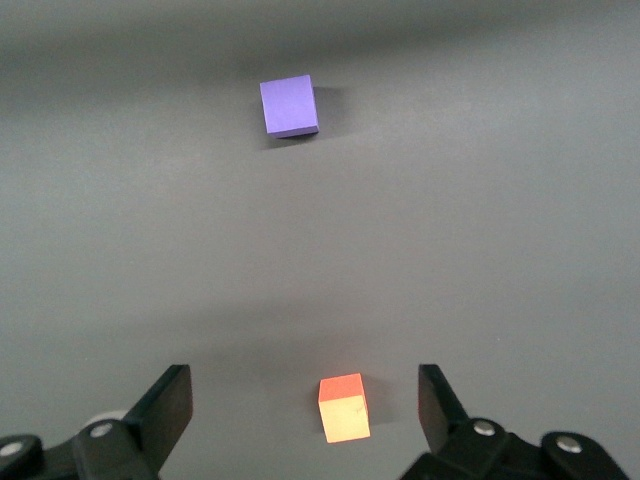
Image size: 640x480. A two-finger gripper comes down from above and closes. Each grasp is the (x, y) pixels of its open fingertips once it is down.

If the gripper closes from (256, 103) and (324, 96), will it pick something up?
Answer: Yes

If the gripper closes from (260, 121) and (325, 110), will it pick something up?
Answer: Yes

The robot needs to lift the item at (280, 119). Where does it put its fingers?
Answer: [[260, 115], [324, 105]]

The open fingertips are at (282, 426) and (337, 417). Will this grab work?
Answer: No

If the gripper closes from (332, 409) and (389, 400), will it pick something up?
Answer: No

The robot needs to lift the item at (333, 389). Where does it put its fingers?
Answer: [[316, 411], [373, 401]]

